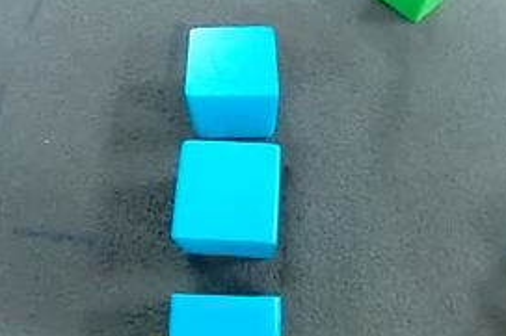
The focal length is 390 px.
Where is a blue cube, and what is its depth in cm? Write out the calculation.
Location: (231, 77)
Endpoints: (185, 82), (278, 82)
Apparent size = 278 - 185 = 93 px
Physical size: about 3.0 cm
Depth = focal length * physical size / apparent size = 390 * 3.0 / 93 = 12.6 cm
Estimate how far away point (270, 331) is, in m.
0.097
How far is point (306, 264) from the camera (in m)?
0.133
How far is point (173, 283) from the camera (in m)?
0.134
